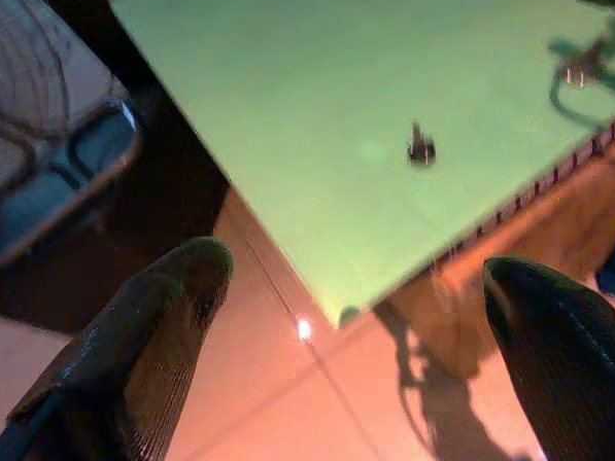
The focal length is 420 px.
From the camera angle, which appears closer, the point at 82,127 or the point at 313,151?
the point at 313,151

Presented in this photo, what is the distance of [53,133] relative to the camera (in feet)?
2.826

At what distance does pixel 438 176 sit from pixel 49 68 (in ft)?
2.433

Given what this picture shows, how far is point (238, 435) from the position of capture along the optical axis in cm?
82.4

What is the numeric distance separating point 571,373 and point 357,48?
1.257 ft

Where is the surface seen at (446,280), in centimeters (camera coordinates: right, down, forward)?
(11.4, 4.1, 33.7)

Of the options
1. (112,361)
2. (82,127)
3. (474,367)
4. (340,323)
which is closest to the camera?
(112,361)

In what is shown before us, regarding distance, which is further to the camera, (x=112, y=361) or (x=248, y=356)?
(x=248, y=356)

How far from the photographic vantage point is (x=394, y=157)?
328 millimetres

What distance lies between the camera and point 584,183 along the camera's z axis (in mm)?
330

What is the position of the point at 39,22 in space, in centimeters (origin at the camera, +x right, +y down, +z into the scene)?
(-44.1, -34.4, 69.2)

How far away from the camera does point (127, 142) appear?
824 mm

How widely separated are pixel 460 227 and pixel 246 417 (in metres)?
0.699

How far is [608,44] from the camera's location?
1.021 feet

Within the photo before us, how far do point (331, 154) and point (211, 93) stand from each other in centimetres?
16.5

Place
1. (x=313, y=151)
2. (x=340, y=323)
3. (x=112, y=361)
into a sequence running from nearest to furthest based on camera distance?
(x=112, y=361) < (x=340, y=323) < (x=313, y=151)

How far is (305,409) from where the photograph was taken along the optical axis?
80.5 cm

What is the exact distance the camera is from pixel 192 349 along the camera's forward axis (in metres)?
0.085

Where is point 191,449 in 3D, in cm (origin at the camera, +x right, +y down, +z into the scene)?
(-23.5, 44.3, 84.2)

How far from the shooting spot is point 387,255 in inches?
11.68

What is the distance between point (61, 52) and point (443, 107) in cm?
75.5

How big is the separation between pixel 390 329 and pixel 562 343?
77.5cm

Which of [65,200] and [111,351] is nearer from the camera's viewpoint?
[111,351]
